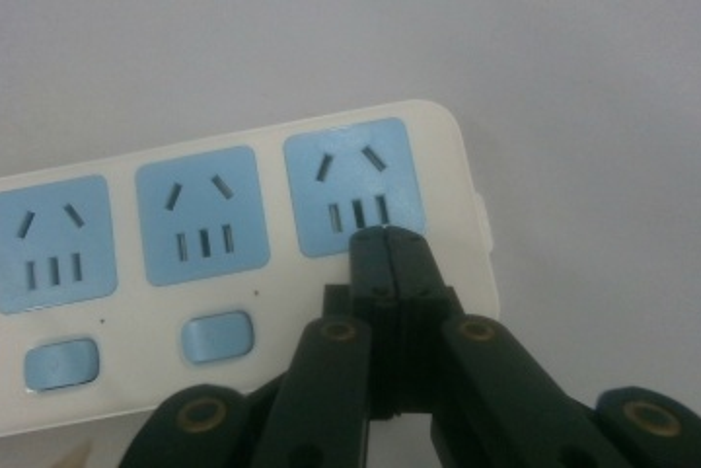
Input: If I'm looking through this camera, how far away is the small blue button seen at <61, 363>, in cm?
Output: 10.9
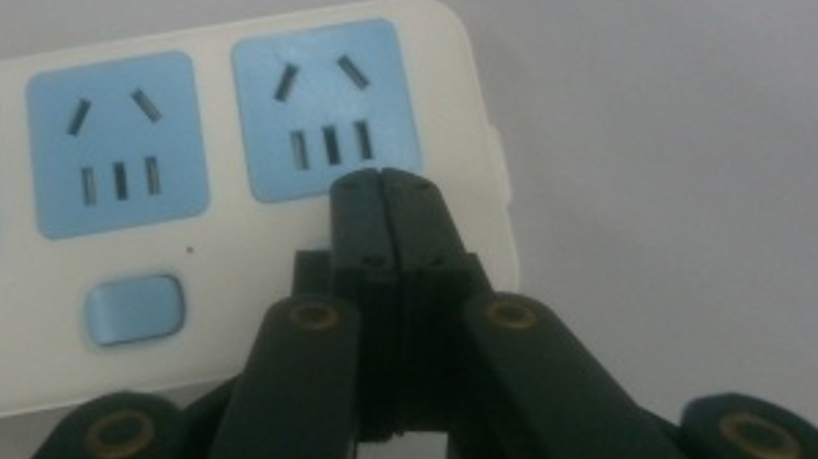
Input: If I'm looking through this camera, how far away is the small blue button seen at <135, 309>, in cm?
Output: 11.1
